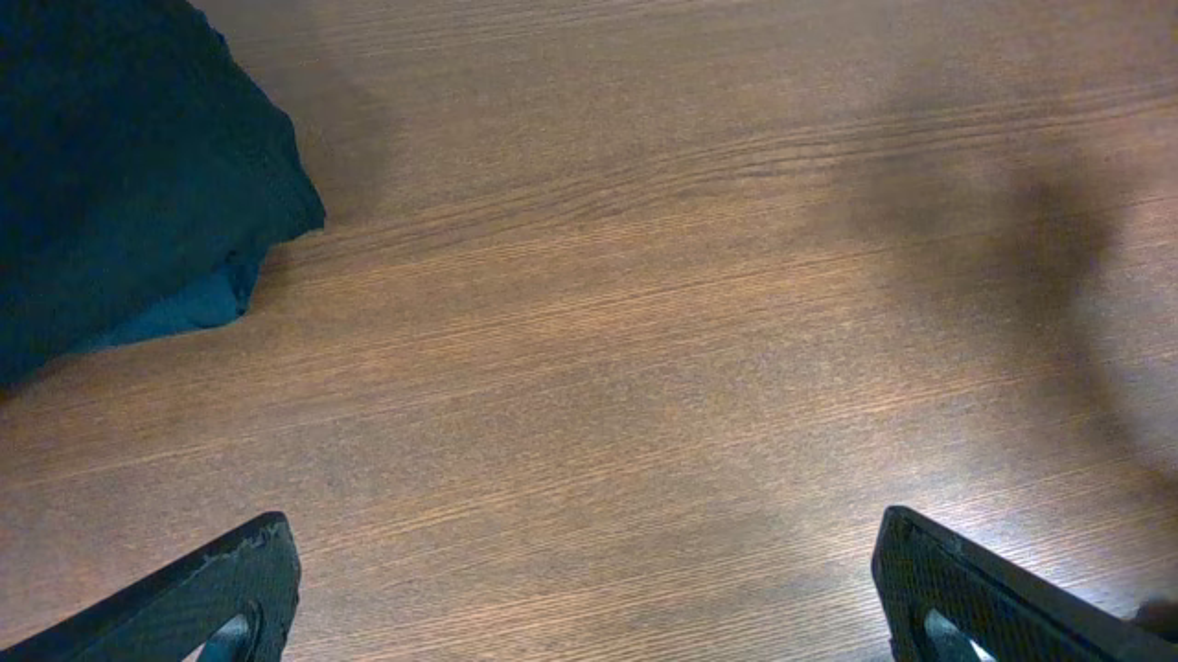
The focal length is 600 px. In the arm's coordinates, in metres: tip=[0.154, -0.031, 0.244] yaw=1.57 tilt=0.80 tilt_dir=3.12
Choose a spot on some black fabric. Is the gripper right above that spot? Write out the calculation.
Black fabric: at (157, 184)
Spot straight below the gripper: (576, 547)
Error right in the image ≈ -0.230 m
Error up in the image ≈ 0.181 m
Image right, in the arm's axes = (cos(yaw), sin(yaw)) = (cos(1.57), sin(1.57)) = (0.001, 1.000)
Image up, in the arm's axes = (-sin(yaw), cos(yaw)) = (-1.000, 0.001)
Move = error right × image right + error up × image up = -0.230 × (0.001, 1.000) + 0.181 × (-1.000, 0.001) = (-0.181, -0.230) m
Goal = tip + move = (0.154, -0.031) + (-0.181, -0.230) = (-0.027, -0.261) m
Distance to move = √((-0.181)² + (-0.230)²) = 0.293 m
Lined up (within 0.02 m)? 0.293 ≥ 0.02, so no
